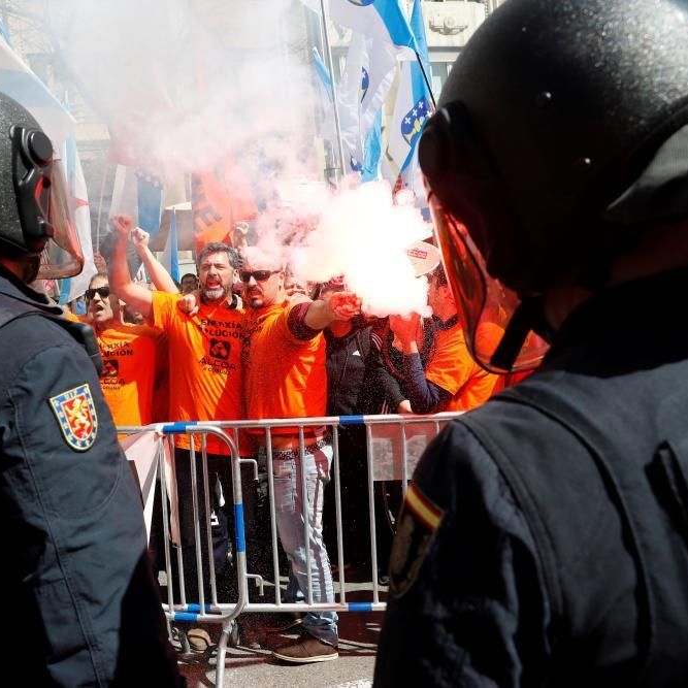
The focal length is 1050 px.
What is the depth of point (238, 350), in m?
4.315
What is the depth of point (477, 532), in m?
1.435
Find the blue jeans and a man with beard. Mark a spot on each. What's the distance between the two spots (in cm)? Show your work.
Blue jeans: pixel (294, 530), depth ≈ 398.3 cm
Man with beard: pixel (195, 389), depth ≈ 433.1 cm
Difference in the image plane ≈ 65.4 cm
Depth difference = 433.1 − 398.3 = 34.8 cm
Straight-line distance = √(difference in the image plane² + depth difference²) = √(65.4² + 34.8²) = 74.1 cm
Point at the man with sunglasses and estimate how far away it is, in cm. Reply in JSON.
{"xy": [296, 461], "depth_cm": 400.4}
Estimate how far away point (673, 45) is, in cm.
154.2
